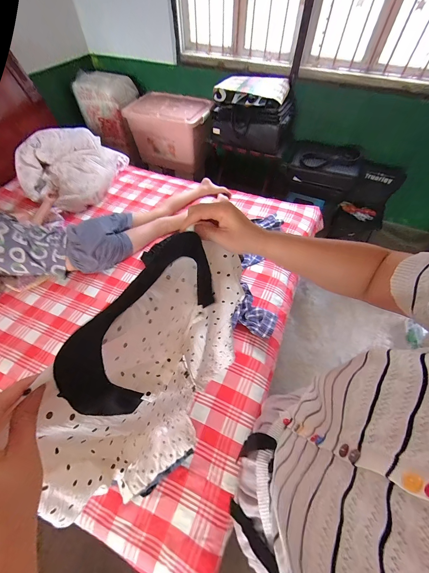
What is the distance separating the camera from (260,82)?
164.3 cm

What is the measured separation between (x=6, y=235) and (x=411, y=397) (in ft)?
4.878

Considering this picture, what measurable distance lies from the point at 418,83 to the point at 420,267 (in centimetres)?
194.1

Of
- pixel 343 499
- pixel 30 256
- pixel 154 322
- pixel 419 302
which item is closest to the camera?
pixel 343 499

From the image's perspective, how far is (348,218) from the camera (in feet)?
5.951

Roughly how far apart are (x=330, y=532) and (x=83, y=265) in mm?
1272

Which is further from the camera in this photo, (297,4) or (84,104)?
(84,104)

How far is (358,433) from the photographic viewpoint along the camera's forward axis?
0.747 feet

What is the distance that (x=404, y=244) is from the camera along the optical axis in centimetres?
180.1

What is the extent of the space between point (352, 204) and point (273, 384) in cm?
154.1

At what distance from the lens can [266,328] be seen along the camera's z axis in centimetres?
98.6

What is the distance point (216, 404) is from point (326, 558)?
729 mm

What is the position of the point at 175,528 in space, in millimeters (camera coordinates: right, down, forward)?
(-115, 712, 705)

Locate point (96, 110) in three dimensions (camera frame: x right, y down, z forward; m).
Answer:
(-0.939, -1.401, 1.901)

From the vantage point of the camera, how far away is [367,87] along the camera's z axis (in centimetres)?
154.4

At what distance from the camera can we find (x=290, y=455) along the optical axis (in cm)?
32.5

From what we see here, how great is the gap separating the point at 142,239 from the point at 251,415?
3.221ft

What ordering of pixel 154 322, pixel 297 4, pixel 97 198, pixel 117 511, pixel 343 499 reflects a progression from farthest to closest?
pixel 297 4
pixel 97 198
pixel 117 511
pixel 154 322
pixel 343 499

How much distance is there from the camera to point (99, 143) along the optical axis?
5.108 feet

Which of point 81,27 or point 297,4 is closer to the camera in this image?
point 297,4

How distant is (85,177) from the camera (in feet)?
4.600

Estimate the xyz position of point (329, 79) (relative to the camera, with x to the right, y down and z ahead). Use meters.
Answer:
(0.736, -1.322, 1.521)

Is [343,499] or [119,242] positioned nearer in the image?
[343,499]
